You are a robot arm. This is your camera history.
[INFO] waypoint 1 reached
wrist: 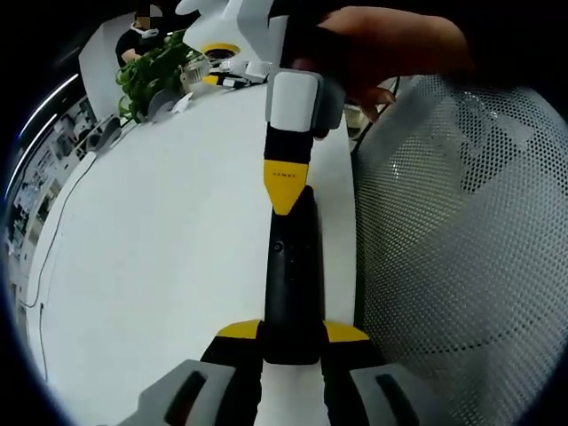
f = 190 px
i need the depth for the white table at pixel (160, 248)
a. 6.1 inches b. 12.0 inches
a
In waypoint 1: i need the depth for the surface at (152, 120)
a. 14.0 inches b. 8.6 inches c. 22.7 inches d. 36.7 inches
a
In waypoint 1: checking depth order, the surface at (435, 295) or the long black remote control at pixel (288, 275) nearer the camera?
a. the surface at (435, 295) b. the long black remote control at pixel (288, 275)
a
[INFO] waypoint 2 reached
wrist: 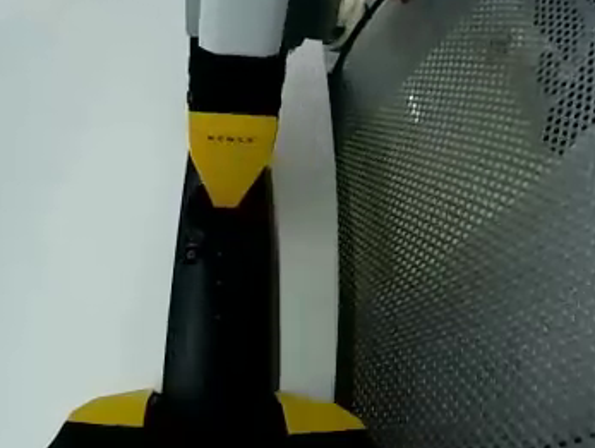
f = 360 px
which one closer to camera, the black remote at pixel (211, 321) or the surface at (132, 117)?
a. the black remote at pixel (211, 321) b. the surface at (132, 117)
a
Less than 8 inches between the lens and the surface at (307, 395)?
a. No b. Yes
b
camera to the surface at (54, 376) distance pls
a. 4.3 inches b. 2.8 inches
a
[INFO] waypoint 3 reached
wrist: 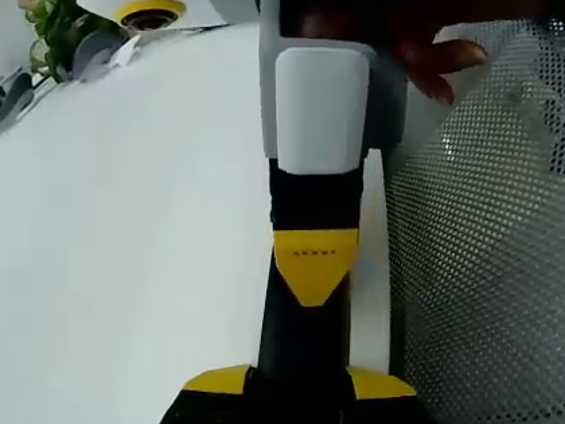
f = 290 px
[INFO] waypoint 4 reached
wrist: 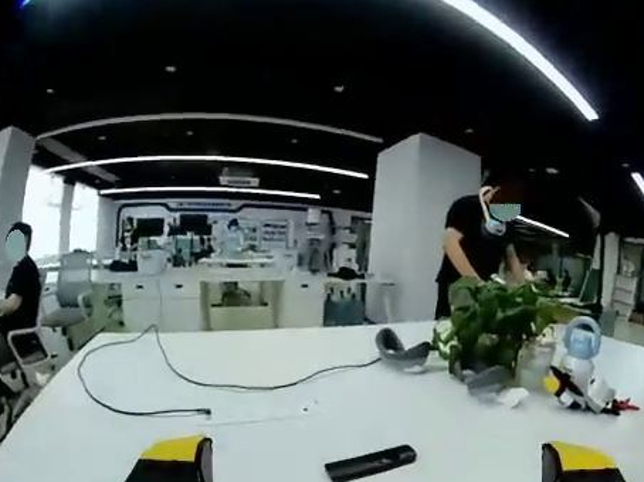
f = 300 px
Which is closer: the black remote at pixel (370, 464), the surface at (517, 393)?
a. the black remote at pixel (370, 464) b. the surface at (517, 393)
a
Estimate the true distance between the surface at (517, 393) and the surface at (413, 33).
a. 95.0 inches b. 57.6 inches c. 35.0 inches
a
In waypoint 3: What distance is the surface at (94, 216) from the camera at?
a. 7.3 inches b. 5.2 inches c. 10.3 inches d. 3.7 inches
a
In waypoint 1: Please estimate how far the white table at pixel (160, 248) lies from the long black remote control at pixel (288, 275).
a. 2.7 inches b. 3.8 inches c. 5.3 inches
c
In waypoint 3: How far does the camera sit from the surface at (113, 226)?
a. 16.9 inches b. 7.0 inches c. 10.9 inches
b
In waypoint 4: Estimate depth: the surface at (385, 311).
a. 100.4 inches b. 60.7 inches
a
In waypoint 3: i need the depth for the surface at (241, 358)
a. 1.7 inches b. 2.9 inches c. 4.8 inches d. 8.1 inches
c
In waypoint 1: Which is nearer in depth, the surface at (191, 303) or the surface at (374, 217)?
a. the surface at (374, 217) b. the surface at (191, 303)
b
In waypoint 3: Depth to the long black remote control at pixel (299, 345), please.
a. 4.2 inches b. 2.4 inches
a
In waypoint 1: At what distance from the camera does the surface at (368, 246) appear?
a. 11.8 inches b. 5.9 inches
b
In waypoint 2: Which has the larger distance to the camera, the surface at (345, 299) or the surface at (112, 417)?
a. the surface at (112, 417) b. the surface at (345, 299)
b
